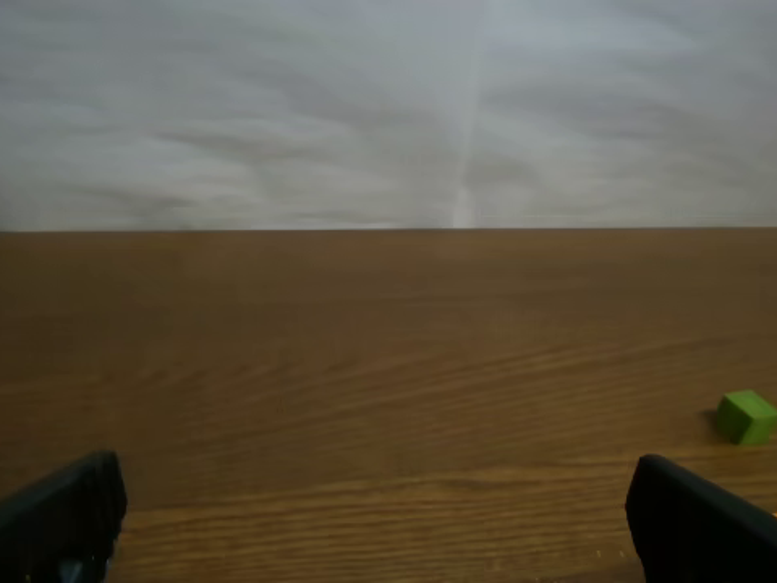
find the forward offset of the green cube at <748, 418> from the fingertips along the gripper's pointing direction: about 23.0 centimeters
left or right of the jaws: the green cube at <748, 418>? right
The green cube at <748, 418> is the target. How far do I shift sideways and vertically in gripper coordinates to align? 25.0 centimeters to the right; 16.5 centimeters down
